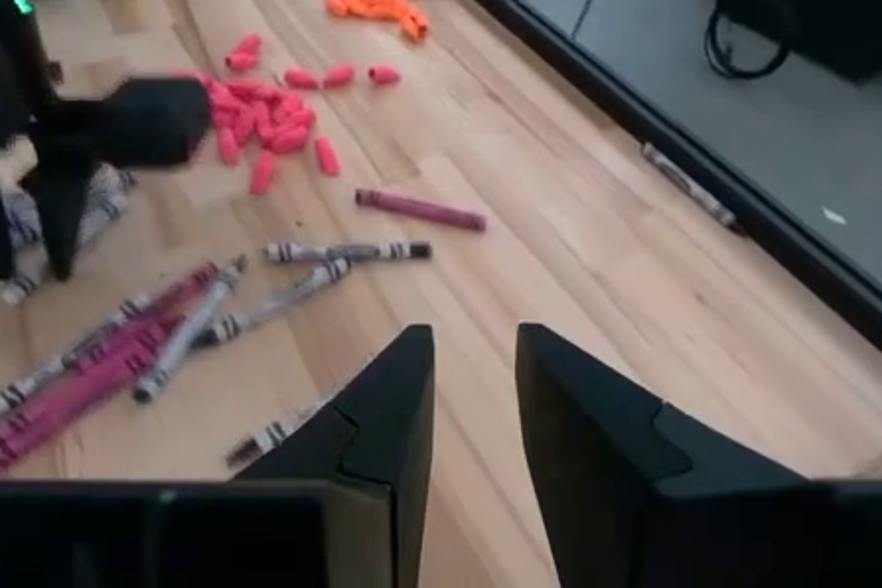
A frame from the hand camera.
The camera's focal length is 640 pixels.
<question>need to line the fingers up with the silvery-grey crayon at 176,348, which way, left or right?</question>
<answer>Left.</answer>
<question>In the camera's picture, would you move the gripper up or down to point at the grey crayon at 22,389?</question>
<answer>Down.</answer>
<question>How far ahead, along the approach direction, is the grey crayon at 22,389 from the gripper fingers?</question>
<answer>143 mm.</answer>
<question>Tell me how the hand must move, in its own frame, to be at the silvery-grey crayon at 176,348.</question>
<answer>125 mm to the left, 99 mm down and 167 mm forward.</answer>
